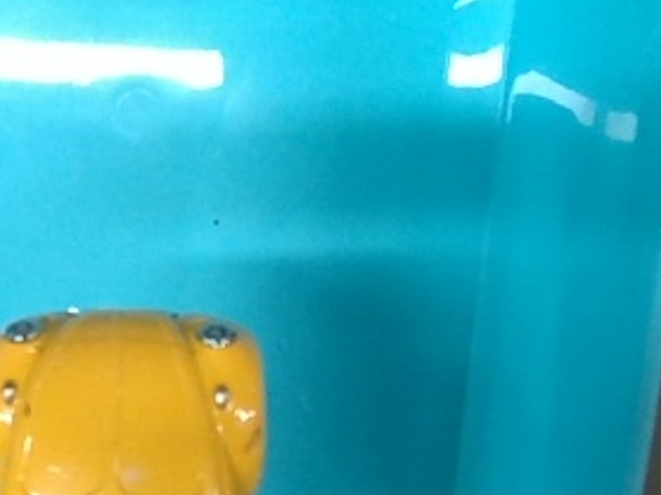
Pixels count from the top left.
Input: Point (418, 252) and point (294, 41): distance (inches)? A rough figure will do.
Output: 3 inches
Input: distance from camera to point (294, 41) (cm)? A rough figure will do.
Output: 28 centimetres
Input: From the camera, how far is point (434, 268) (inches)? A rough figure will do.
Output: 12 inches
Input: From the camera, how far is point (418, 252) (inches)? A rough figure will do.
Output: 11 inches
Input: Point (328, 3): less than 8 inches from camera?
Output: no
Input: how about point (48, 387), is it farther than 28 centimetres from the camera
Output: no
